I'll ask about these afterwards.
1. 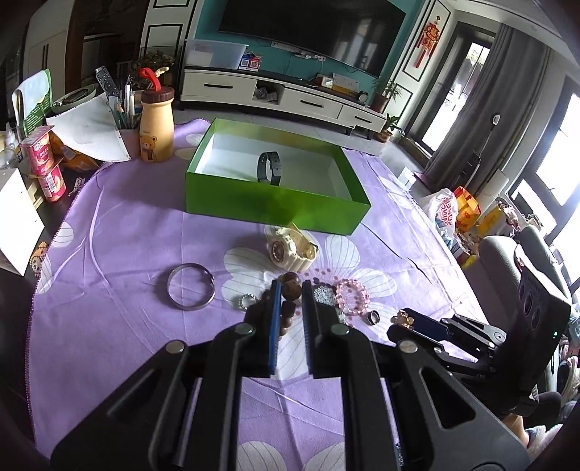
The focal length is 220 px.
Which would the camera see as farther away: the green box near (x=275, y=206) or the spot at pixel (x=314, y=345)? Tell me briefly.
That's the green box near (x=275, y=206).
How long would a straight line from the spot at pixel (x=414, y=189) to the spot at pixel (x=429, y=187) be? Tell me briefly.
Looks like 336 millimeters.
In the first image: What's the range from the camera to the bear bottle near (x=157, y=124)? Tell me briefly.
Maybe 310 millimeters.
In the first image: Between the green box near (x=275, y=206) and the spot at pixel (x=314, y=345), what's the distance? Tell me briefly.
It comes to 255 millimeters.
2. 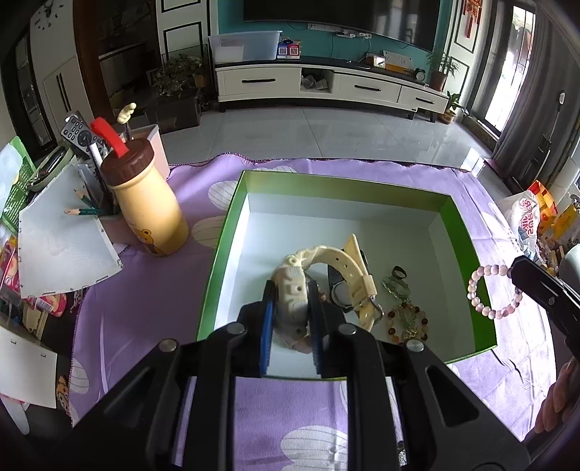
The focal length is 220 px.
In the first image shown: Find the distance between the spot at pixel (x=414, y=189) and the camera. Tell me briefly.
1830 millimeters or so.
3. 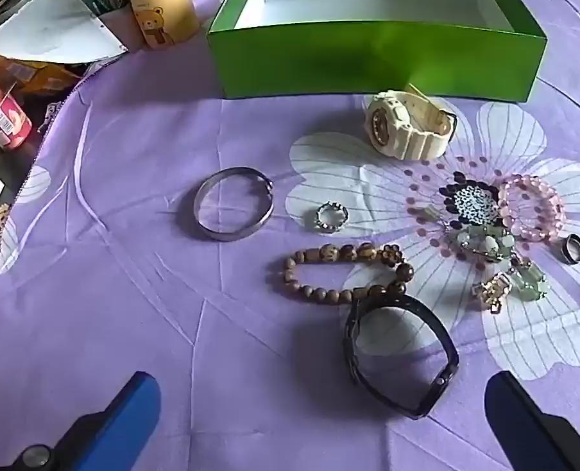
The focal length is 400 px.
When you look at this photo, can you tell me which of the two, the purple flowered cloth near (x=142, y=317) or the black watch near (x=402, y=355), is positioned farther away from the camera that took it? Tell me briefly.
It would be the purple flowered cloth.
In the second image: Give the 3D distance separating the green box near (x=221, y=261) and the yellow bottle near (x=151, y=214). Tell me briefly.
100 millimeters or so.
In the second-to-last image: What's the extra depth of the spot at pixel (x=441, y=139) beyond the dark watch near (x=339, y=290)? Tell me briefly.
That's about 1311 millimeters.
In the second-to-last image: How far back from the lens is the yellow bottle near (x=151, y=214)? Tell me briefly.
Maybe 206 millimeters.
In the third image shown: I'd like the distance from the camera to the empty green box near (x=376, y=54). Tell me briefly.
Looks like 286 millimeters.
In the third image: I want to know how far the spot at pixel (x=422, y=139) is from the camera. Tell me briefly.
Estimated at 254 millimeters.
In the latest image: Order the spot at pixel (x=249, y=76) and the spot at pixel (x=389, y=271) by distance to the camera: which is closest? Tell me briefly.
It's the spot at pixel (x=389, y=271).
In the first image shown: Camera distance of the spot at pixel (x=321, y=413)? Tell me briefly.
I'd estimate 178 millimeters.
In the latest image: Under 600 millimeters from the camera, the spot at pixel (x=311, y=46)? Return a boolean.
True
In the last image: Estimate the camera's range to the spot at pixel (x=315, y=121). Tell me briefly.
Looks like 314 millimeters.
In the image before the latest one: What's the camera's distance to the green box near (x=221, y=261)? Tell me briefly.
It's roughly 193 millimeters from the lens.
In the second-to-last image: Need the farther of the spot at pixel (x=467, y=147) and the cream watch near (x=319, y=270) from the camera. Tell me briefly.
The spot at pixel (x=467, y=147) is the more distant one.
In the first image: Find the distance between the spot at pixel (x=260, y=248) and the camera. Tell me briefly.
Its depth is about 307 millimeters.
